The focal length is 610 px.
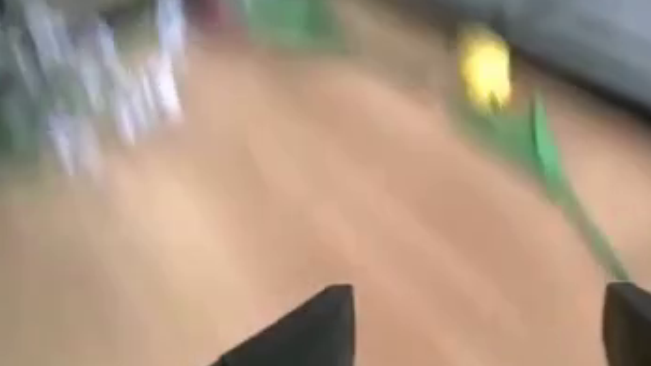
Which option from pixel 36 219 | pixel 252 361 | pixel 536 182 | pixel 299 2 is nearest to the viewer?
pixel 252 361

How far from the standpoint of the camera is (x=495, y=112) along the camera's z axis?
1.202 feet

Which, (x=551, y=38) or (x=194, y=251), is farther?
(x=551, y=38)

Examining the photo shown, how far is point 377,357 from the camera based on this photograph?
27.1 centimetres

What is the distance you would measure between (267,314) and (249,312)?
0.033ft

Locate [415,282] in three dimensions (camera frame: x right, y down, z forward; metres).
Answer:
(0.045, 0.049, 0.294)

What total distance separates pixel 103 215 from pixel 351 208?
15.3 centimetres

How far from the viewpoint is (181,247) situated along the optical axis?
0.351 metres

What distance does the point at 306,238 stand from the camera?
1.089 ft

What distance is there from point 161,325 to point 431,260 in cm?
13.9

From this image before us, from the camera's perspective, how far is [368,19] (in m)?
0.478

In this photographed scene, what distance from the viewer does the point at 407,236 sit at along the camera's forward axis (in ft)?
1.035

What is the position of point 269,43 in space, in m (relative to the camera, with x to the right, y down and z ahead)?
(-0.040, -0.107, 0.485)

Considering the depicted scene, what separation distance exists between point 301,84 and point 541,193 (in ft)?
0.636

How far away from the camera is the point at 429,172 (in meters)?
0.345

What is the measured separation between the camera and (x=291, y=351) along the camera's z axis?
7.5 centimetres

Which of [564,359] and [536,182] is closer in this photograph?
[564,359]

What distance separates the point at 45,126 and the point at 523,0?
0.355m

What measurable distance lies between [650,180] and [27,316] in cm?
33.8

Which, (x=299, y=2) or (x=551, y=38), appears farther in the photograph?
(x=299, y=2)

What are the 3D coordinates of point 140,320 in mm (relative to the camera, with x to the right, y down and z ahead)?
(-91, 70, 322)

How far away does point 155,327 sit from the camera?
31.5 cm

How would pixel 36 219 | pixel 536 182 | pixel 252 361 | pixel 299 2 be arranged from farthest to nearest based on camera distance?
1. pixel 299 2
2. pixel 36 219
3. pixel 536 182
4. pixel 252 361
